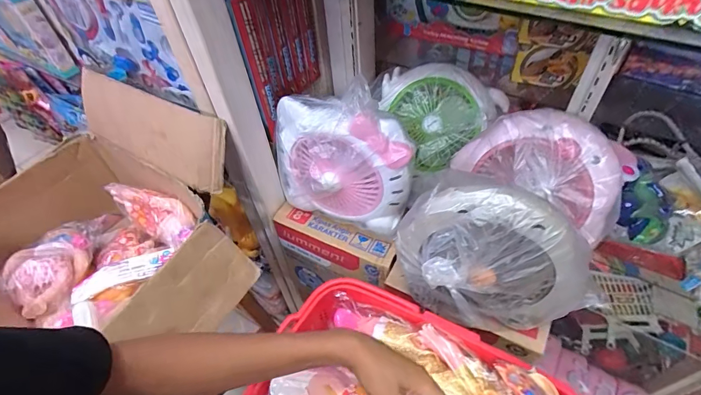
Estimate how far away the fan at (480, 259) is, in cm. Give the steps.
Edges: (395, 249), (590, 249)
Physical size ≈ 28.3 cm
Size in pixels = 590 - 395 = 195 px
Focal length ≈ 380 px
Distance = focal length · physical size / size in pixels = 380 · 28.3 / 195 = 55.1 cm
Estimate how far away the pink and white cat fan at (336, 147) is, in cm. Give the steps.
Edges: (363, 77), (363, 229)
Physical size ≈ 26.9 cm
Size in pixels = 229 - 77 = 152 px
Distance = focal length · physical size / size in pixels = 380 · 26.9 / 152 = 67.2 cm
